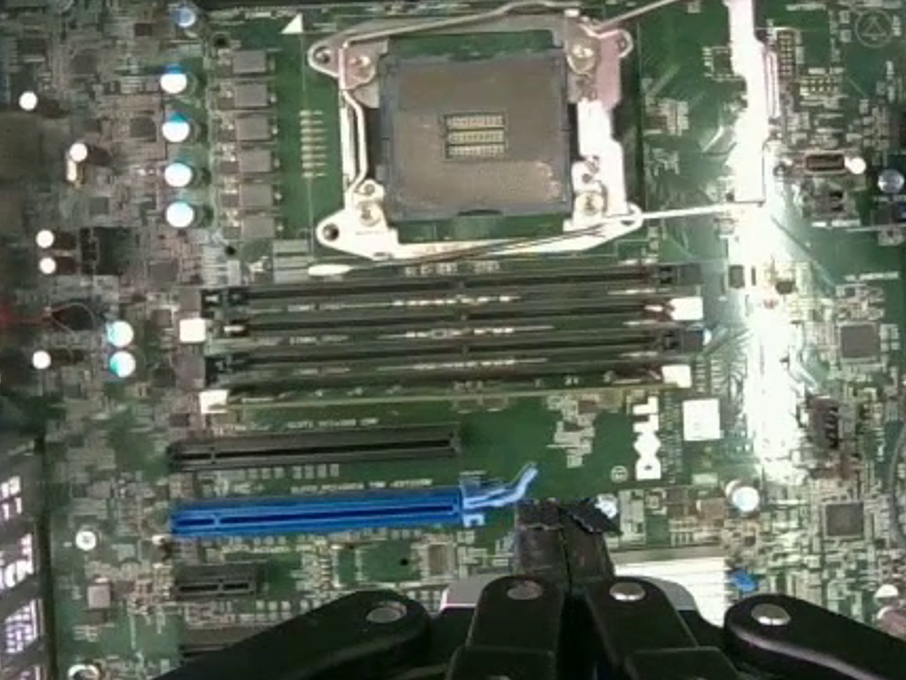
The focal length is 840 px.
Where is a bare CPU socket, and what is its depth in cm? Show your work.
Location: (470, 138)
Edges: (383, 139), (569, 131)
Size in pixels = √((569 - 383)² + (139 - 131)²) = 186 px
Real size ≈ 5.9 cm
Distance from the camera = focal length · real size / size in pixels = 840 · 5.9 / 186 = 26.6 cm
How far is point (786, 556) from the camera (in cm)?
27.1
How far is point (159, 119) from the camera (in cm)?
26.1
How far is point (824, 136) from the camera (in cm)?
27.1
